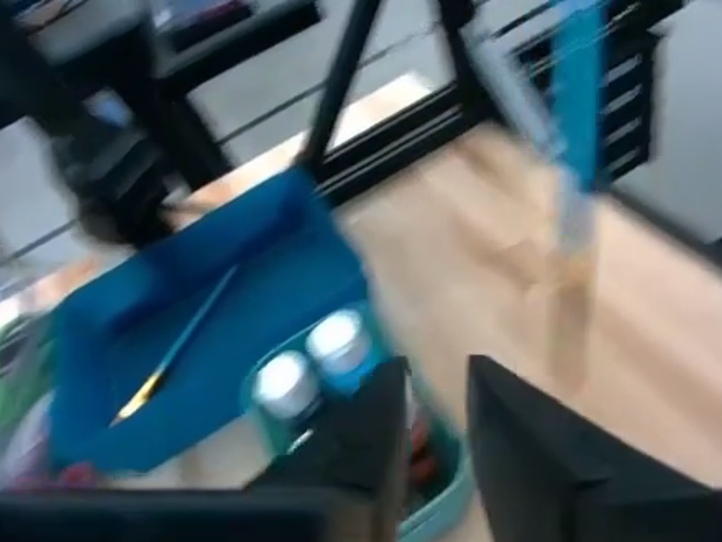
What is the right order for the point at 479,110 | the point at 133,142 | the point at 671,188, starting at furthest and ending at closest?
the point at 671,188 → the point at 479,110 → the point at 133,142

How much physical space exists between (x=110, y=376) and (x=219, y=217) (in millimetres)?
176

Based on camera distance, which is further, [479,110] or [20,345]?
[479,110]

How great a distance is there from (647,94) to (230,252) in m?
0.52

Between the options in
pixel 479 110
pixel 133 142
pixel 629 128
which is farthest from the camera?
pixel 629 128

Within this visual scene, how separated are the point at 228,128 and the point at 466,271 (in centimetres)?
235.2

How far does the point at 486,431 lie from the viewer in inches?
3.45

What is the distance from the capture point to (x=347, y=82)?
0.50 meters

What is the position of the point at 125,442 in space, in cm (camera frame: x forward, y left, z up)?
(38.1, 16.6, -12.1)

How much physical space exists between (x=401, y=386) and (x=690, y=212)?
1547 mm

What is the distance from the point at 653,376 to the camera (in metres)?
0.32

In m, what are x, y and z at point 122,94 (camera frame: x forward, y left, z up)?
(0.887, 0.386, 0.286)

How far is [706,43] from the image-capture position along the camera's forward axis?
6.038ft

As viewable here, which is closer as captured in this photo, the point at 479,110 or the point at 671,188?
the point at 479,110

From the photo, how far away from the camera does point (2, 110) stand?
83.6cm

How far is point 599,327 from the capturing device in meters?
0.36

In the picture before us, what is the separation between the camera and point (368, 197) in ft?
1.82

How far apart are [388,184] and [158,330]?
270mm

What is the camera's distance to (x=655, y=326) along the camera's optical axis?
34.4 cm

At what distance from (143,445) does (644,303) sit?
0.37 metres

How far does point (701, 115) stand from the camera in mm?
1600

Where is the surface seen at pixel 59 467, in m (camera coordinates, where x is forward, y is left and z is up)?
(0.425, 0.236, -0.154)

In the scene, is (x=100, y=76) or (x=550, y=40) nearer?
(x=550, y=40)
